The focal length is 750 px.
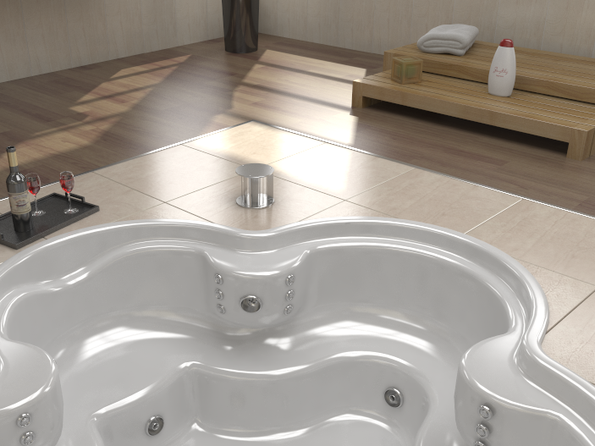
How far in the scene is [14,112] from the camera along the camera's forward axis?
13.2 feet

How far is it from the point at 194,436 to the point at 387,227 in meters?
1.03

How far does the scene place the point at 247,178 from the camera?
9.41 feet

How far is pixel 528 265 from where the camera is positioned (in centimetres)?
250

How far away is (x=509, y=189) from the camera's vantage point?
310cm

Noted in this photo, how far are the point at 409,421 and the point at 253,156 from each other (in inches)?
55.0

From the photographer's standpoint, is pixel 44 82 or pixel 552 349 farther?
pixel 44 82

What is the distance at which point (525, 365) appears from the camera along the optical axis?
2027mm

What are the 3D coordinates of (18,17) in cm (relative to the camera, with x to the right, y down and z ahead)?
(-171, -125, 456)

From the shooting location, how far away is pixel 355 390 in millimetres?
2742

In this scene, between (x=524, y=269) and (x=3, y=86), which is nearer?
(x=524, y=269)

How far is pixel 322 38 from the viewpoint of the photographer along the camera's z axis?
563 centimetres

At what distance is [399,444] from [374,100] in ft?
7.03

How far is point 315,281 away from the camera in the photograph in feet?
9.05

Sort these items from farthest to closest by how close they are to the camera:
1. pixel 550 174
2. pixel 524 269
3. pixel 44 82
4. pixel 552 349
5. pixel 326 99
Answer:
pixel 44 82 > pixel 326 99 > pixel 550 174 > pixel 524 269 > pixel 552 349

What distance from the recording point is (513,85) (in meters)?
3.80

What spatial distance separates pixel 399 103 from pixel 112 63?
2152 millimetres

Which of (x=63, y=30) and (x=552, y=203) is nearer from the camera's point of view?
(x=552, y=203)

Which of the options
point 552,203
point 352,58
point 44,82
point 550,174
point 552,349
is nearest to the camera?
point 552,349

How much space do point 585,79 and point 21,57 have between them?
326 centimetres

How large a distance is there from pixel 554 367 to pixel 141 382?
4.37ft

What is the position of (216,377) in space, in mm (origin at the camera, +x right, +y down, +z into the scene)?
(-285, 543, 2599)

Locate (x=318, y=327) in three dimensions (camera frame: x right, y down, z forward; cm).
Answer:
(8, 39, 280)
